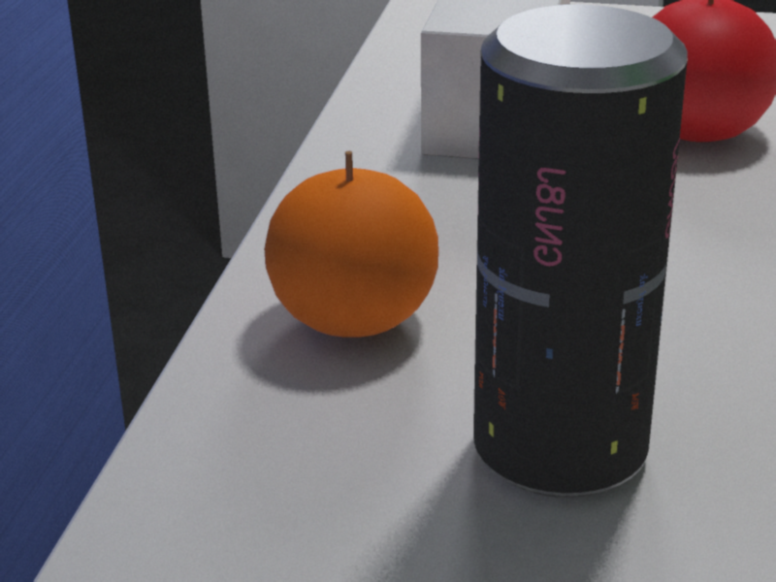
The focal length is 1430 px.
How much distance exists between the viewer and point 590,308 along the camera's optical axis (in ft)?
1.25

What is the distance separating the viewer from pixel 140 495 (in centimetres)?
42.2

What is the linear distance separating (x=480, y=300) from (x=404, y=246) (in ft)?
0.23

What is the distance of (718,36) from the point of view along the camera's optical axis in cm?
58.7

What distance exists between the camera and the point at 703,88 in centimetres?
58.9

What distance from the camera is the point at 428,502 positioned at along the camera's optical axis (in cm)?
41.7

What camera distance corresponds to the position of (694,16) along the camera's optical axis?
1.950ft

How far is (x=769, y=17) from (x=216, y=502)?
1.535 feet

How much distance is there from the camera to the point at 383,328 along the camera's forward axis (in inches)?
18.87

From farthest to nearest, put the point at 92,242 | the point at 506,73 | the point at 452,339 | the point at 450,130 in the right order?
the point at 92,242 → the point at 450,130 → the point at 452,339 → the point at 506,73

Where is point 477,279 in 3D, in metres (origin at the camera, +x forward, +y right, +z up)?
(0.403, 0.025, 0.003)

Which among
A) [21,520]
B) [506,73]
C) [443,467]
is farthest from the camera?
[21,520]

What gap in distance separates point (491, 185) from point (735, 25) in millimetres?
256

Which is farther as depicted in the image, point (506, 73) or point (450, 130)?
point (450, 130)

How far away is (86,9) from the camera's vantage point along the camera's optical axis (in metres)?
2.96

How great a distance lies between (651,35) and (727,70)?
0.23 metres

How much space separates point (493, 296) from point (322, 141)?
0.835ft

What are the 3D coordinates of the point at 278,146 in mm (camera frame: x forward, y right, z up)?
(1936, -148, 195)

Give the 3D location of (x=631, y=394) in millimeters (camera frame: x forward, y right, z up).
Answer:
(401, 68, -29)

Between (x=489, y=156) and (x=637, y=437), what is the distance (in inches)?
3.84

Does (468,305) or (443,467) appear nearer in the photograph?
(443,467)

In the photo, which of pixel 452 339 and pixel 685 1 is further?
pixel 685 1

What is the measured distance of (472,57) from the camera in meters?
0.59
